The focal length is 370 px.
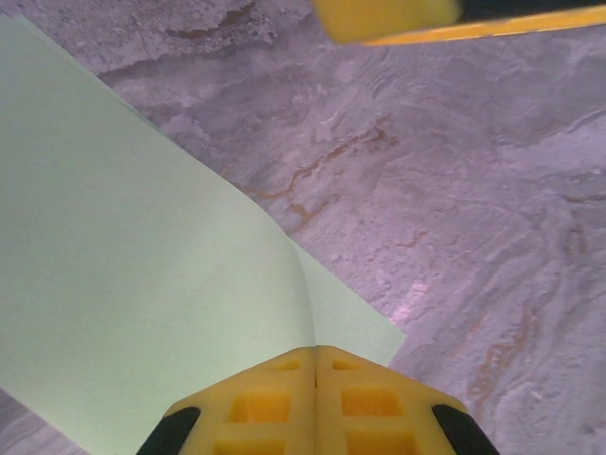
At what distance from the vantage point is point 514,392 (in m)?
0.166

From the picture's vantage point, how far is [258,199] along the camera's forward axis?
0.493 ft

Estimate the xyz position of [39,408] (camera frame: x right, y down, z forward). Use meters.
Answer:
(-0.090, 0.060, 0.123)

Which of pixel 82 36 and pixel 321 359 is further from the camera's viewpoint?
pixel 82 36

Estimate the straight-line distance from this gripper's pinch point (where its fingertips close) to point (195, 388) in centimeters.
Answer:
6.5

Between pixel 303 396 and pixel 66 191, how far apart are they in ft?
0.388

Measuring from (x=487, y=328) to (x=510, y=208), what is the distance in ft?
0.192

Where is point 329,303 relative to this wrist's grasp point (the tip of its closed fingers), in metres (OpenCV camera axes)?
(0.007, -0.004, 0.058)

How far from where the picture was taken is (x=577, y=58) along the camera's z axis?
0.201m

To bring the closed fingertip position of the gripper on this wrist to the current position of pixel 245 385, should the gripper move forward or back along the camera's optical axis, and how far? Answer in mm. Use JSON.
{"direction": "back", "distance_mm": 22}

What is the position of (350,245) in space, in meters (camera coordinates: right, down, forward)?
(0.018, 0.008, 0.157)

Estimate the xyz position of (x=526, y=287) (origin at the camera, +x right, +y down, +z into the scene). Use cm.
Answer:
(10.4, 2.8, 17.4)

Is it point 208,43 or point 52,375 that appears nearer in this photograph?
point 52,375

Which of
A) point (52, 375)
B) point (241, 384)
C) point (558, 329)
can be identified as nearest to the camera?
point (241, 384)

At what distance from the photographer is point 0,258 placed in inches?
4.98

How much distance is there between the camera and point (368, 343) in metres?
0.153

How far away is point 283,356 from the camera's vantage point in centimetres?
8.4

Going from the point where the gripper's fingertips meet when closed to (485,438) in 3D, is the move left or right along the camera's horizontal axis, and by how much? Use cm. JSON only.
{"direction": "right", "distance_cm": 2.5}

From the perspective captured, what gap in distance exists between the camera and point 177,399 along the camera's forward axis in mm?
133

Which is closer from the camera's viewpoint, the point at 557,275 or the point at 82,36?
the point at 82,36

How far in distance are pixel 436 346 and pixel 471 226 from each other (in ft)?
0.187

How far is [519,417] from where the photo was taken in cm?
16.5

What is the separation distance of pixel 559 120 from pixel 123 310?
0.224 metres

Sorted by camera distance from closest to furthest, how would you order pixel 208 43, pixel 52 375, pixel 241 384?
pixel 241 384
pixel 52 375
pixel 208 43

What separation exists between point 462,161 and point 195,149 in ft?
0.397

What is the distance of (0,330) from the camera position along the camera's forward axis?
0.124m

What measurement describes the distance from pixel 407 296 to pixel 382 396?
0.094m
